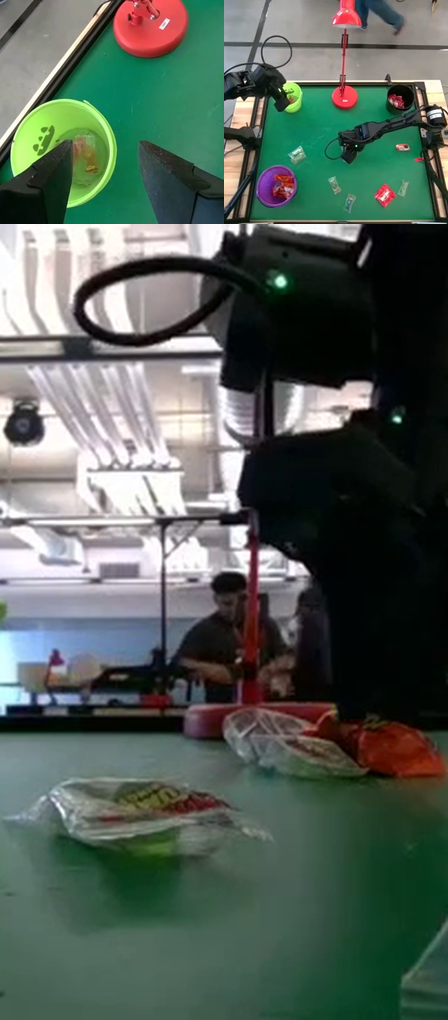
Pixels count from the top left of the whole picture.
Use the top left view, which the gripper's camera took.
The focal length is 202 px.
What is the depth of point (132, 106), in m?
0.389
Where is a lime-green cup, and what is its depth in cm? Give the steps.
Location: (21, 140)
Edges: (21, 121), (111, 174)
Apparent span = √((111 - 21)² + (174 - 121)²) = 104 px
True span ≈ 15.1 cm
Distance from the camera = focal length × true span / apparent span = 202 × 15.1 / 104 = 29.3 cm
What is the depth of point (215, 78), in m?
0.372
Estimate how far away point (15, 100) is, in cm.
140.5
